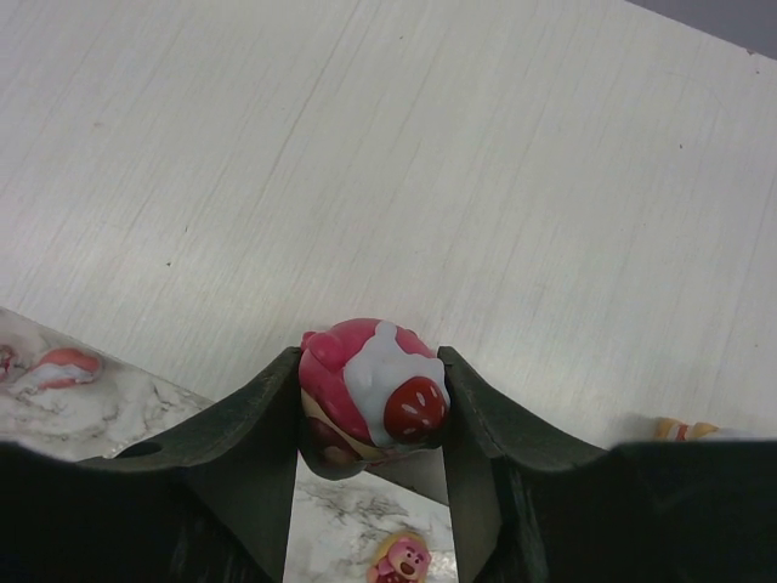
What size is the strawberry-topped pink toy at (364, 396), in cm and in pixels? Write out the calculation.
Real span ≈ 3.6 cm
Edges: (302, 400), (447, 393)
Span in the image = √((447 - 302)² + (400 - 393)²) = 145 px
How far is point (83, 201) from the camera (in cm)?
16.1
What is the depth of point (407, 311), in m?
0.159
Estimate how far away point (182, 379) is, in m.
0.152
